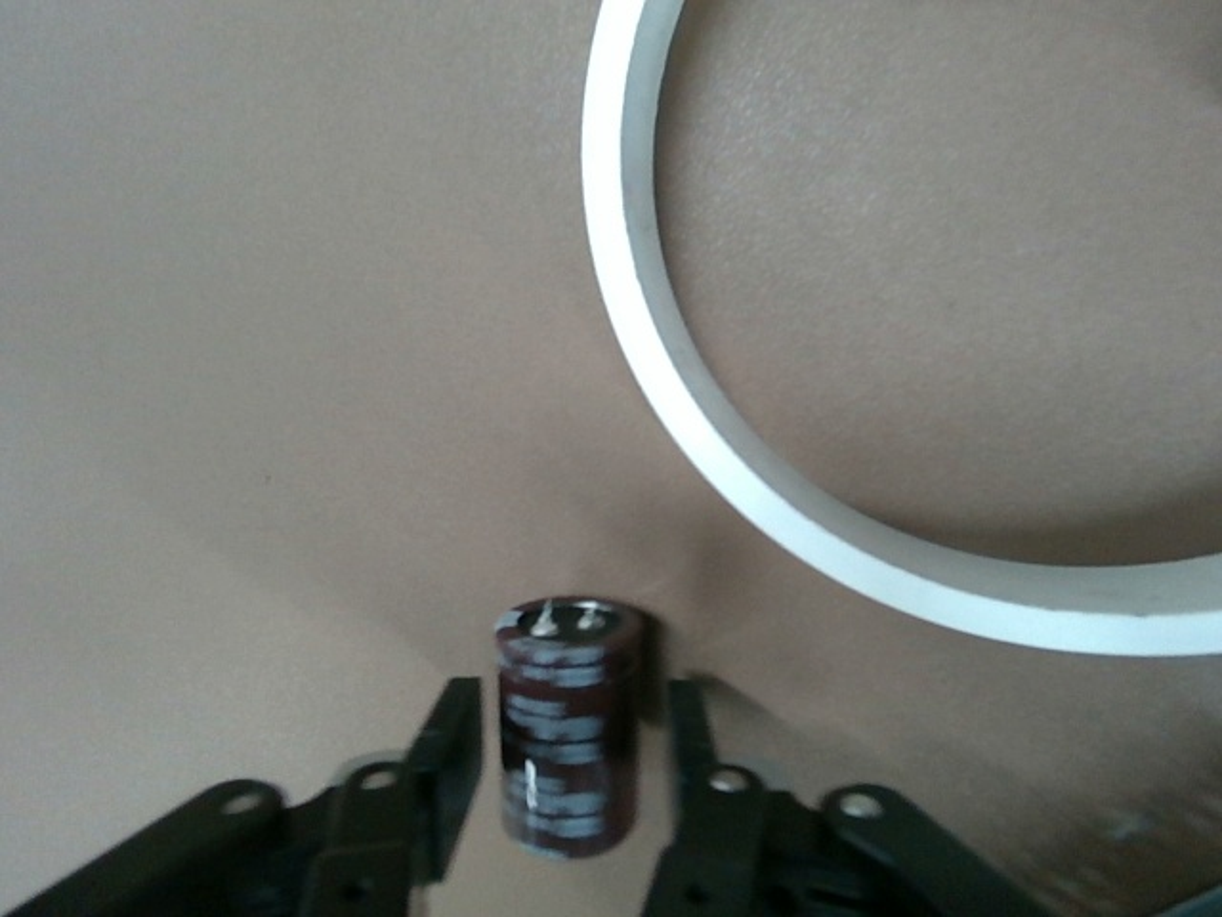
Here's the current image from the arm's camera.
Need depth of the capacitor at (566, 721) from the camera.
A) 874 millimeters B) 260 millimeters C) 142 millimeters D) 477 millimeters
C

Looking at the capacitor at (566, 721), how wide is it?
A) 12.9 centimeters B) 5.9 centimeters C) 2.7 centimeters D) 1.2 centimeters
C

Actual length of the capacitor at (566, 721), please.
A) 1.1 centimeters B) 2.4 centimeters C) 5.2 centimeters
C

